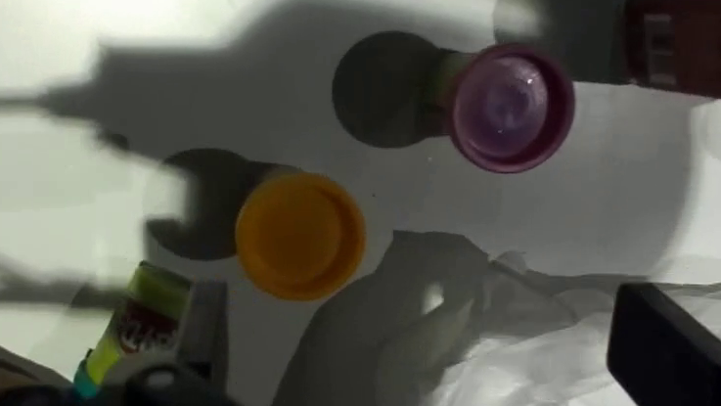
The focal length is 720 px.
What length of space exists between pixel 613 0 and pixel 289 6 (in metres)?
0.150

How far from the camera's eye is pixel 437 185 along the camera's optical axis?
0.344m

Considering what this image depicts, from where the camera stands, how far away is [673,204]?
0.378 meters

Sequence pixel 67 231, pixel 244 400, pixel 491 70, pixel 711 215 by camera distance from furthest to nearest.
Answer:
pixel 711 215 > pixel 244 400 > pixel 67 231 > pixel 491 70

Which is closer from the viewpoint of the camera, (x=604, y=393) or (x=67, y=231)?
(x=67, y=231)

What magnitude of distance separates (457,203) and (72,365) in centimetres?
19.7

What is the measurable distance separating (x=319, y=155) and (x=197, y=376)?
21.4 centimetres

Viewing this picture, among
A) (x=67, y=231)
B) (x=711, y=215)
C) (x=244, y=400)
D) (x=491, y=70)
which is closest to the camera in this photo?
(x=491, y=70)

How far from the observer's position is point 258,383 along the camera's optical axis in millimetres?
348

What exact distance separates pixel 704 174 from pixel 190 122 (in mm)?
256

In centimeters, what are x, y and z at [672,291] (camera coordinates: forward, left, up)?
(38.7, -15.9, -4.5)

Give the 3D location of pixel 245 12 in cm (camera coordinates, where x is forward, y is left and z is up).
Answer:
(30.3, 4.9, 8.1)

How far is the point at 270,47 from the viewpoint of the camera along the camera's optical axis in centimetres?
30.9

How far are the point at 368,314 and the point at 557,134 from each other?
0.126m

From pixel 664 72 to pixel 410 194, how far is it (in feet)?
0.391

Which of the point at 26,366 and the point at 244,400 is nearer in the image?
the point at 26,366

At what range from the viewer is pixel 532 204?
359 mm

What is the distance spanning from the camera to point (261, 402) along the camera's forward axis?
0.351 m

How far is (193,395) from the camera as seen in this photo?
10.8 cm

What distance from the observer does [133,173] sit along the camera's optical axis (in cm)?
30.8

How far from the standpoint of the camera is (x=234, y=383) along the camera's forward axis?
0.344 meters

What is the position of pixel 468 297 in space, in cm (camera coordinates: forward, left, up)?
(36.3, -5.3, -4.7)
